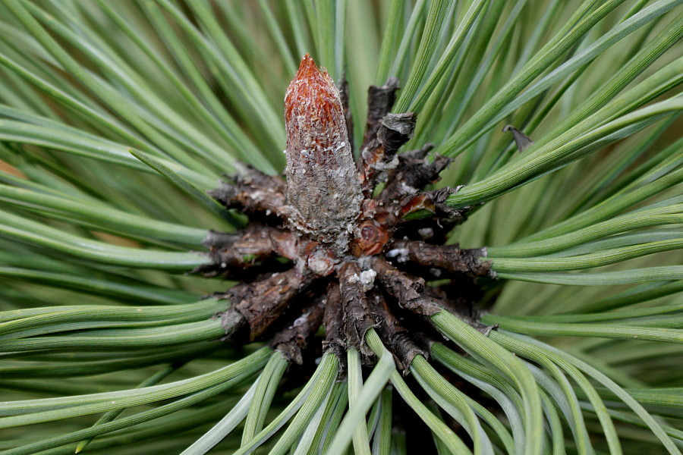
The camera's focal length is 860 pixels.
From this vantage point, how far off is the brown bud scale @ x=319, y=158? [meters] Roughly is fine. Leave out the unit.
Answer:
0.09
